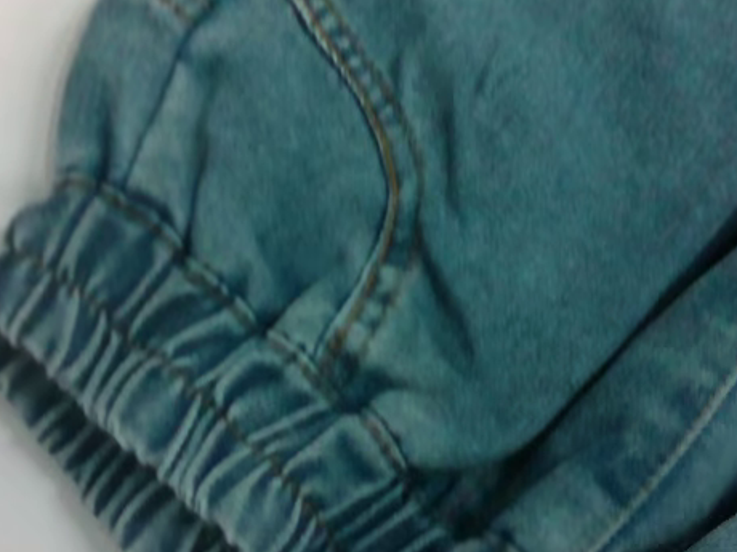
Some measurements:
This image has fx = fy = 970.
[request] Depth to the spot at pixel (322, 488), please.
[reply] It's roughly 221 mm from the lens.
[request] Estimate the true distance between the spot at pixel (648, 511) and the spot at pixel (322, 488).
[reply] About 78 mm.
[request] Say which is nearer to the lens: the spot at pixel (205, 292) or the spot at pixel (564, 69).
[reply] Going with the spot at pixel (205, 292).
[request] Straight-line distance, the spot at pixel (205, 292) to the spot at pixel (276, 421)?
[reply] Roughly 36 mm in a straight line.
[request] Seen from the camera, which is farther off, the spot at pixel (370, 122) or the spot at pixel (276, 421)?
[reply] The more distant is the spot at pixel (370, 122).
[request] How far away does the spot at pixel (648, 511) sit from the point where this was shot?
[reply] It's roughly 233 mm from the lens.
[request] Not the pixel distance, the real one: how far is the spot at pixel (370, 122) from the spot at pixel (362, 7)?
[reply] It's about 31 mm.
